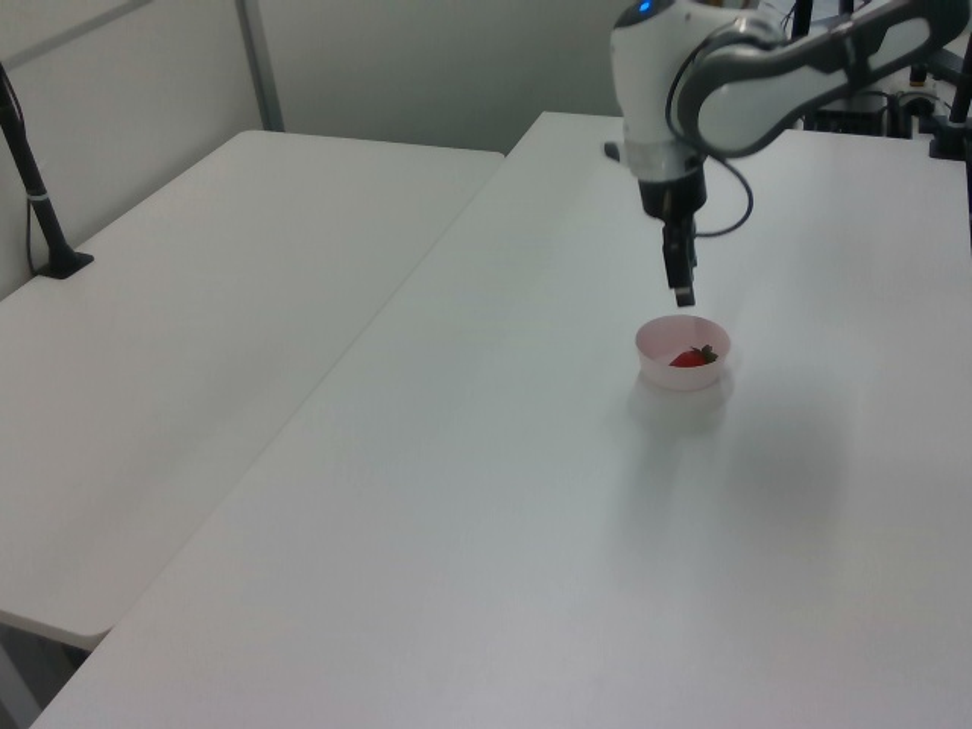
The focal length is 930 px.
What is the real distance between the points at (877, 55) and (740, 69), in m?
0.117
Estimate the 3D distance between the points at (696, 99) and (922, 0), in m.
0.203
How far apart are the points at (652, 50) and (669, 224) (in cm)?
20.6
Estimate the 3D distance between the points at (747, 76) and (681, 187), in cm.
19.5
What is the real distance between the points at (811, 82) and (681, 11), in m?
0.164
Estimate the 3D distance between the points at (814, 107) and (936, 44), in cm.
10.9
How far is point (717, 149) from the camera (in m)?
0.895
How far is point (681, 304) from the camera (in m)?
1.111
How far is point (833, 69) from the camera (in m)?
0.832
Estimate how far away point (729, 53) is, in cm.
87.5
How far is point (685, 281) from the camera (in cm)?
107.1
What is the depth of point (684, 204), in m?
1.045
